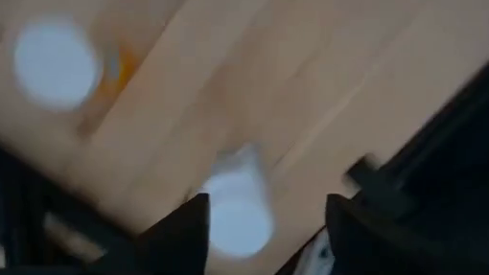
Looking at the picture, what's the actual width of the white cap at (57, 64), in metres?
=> 0.051
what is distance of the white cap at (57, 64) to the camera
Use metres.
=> 0.184
